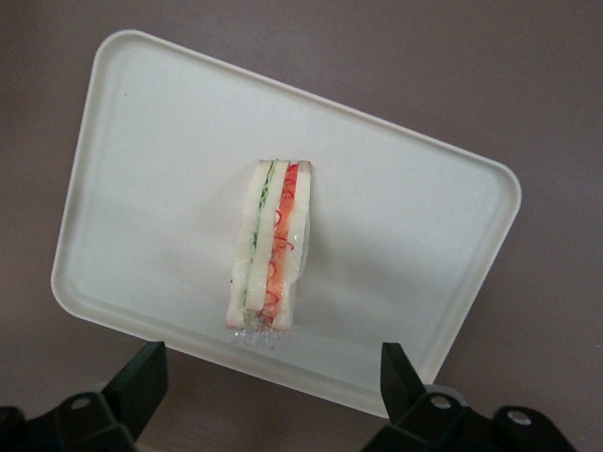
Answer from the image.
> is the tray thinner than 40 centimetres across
Yes.
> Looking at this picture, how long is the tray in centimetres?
It's 38.1 centimetres long.
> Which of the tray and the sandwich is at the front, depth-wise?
The sandwich is nearer.
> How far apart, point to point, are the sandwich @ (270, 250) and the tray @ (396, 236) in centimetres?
The distance is about 12.0 centimetres.
